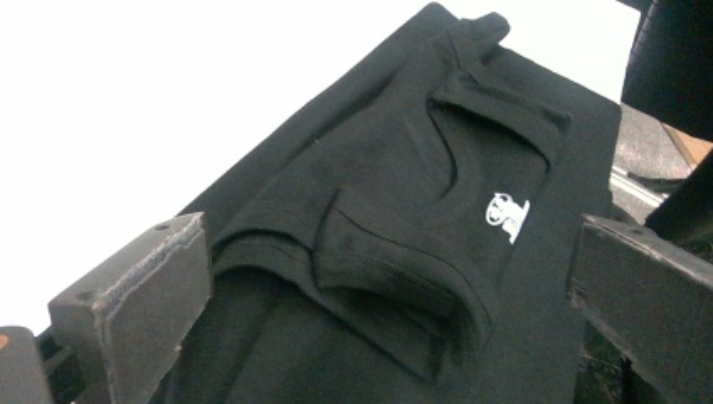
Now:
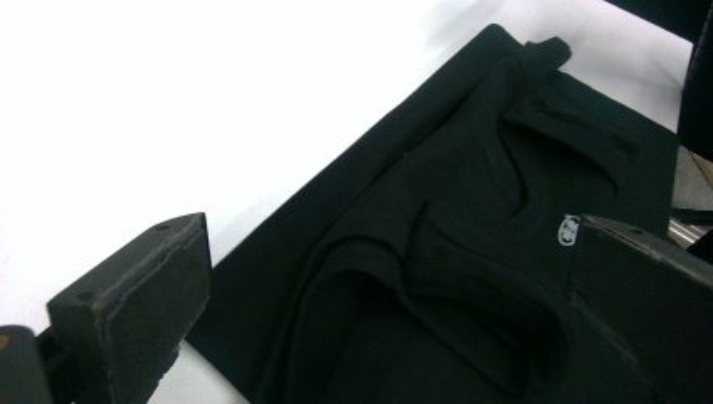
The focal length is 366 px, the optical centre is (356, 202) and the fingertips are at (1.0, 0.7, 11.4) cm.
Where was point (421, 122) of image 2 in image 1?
[342, 105]
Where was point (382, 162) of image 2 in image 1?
[298, 150]
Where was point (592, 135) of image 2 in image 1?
[520, 109]
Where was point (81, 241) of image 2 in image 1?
out of view
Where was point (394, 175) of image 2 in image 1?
[301, 164]
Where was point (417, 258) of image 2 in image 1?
[325, 249]
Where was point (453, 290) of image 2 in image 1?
[361, 279]
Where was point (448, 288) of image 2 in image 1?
[356, 278]
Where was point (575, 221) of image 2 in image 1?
[505, 199]
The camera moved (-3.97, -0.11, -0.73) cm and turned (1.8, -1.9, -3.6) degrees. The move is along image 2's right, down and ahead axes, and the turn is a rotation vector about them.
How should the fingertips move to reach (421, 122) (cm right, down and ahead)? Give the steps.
Same point in image 1: (342, 105)
Lens distortion: small
Without the rotation = (342, 105) rotated by (-1.8, 1.9, 3.6) degrees = (360, 117)
Disparity in x = 360 − 421 = -61 px
Pixels from centre = 360 − 356 = 4 px
Depth = (focal length × move right − pixels from centre × move ahead) / disparity = (366 × (-3.97) − 4 × (-0.73)) / (-61) = (-1453.02 − (-2.92)) / (-61) = -1450.1 / (-61) = 23.8 cm
Right of the camera = (x − centre x) × depth / focal length = (421 − 356) × 23.8 / 366 = 4.2 cm
Down from the camera = (y − centre y) × depth / focal length = (122 − 202) × 23.8 / 366 = -5.2 cm
From the fingertips = (right, down, depth) − fingertips = (4.2, -5.2, 23.8) − (1.0, 0.7, 11.4) = (3.2, -5.9, 12.4) cm
Between the fingers? no
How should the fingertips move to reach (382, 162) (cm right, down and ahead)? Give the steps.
Same point in image 1: (298, 150)
Lens distortion: small
Without the rotation = (298, 150) rotated by (-1.8, 1.9, 3.6) degrees = (314, 159)
Disparity in x = 314 − 382 = -68 px
Pixels from centre = 314 − 356 = -42 px
Depth = (focal length × move right − pixels from centre × move ahead) / disparity = (366 × (-3.97) − (-42) × (-0.73)) / (-68) = (-1453.02 − 30.66) / (-68) = -1483.68 / (-68) = 21.8 cm
Right of the camera = (x − centre x) × depth / focal length = (382 − 356) × 21.8 / 366 = 1.5 cm
Down from the camera = (y − centre y) × depth / focal length = (162 − 202) × 21.8 / 366 = -2.4 cm
From the fingertips = (right, down, depth) − fingertips = (1.5, -2.4, 21.8) − (1.0, 0.7, 11.4) = (0.5, -3.1, 10.4) cm
Between the fingers? no
